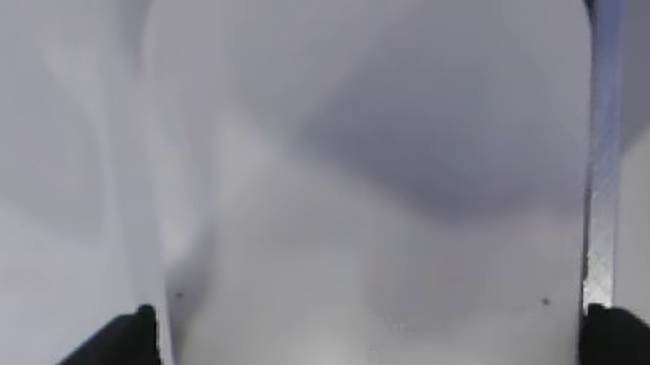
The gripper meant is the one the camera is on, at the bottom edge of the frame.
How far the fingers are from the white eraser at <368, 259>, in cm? 1.8 cm from the fingertips.
